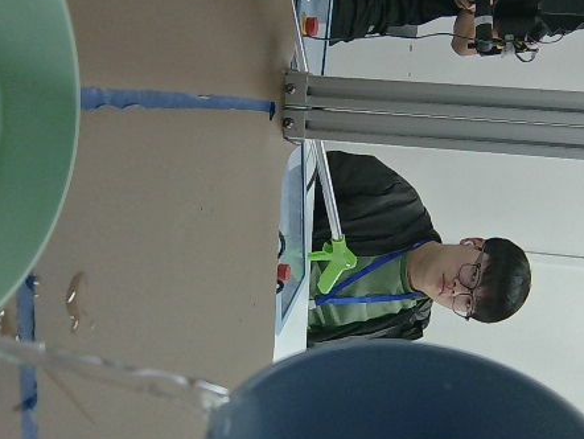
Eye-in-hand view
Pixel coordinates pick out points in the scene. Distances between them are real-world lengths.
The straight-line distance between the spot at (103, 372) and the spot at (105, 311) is 0.033 metres.
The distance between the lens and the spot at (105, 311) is 0.316 metres.
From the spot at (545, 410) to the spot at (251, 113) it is 0.404 metres.
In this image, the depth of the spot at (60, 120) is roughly 0.193 metres.
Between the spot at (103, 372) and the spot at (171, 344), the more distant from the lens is the spot at (171, 344).
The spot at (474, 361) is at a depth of 0.158 metres.
